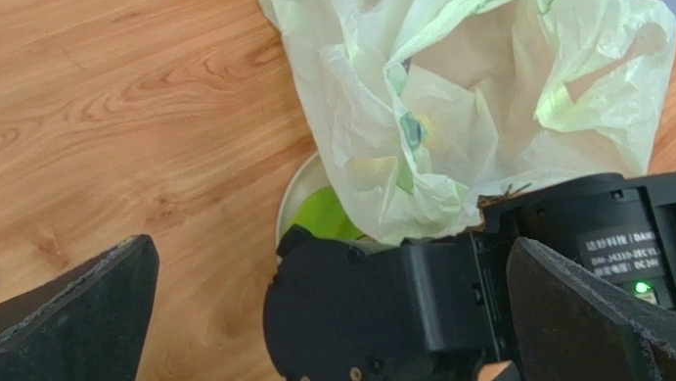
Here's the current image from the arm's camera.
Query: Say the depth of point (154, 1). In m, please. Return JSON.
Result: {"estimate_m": 0.573}
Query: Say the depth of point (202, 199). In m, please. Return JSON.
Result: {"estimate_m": 0.530}
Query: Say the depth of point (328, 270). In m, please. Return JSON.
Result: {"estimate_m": 0.234}
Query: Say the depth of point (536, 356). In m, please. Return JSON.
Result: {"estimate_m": 0.128}
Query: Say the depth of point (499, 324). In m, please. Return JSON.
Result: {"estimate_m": 0.220}
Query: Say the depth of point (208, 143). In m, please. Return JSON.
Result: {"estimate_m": 0.548}
